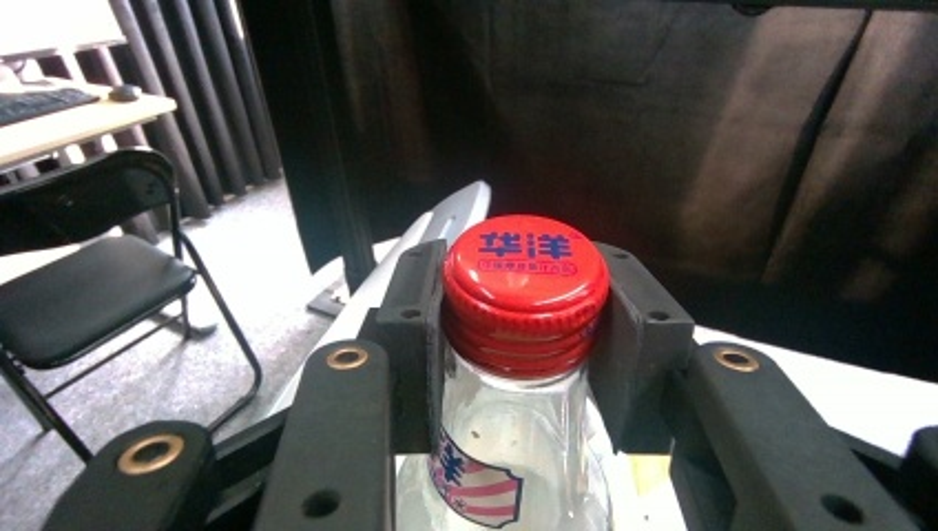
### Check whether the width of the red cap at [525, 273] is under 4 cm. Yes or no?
yes

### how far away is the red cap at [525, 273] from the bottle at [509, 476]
The distance is about 0.040 m.

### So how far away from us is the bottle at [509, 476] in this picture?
0.093 m from the camera.

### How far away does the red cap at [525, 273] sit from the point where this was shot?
Its depth is about 0.089 m.

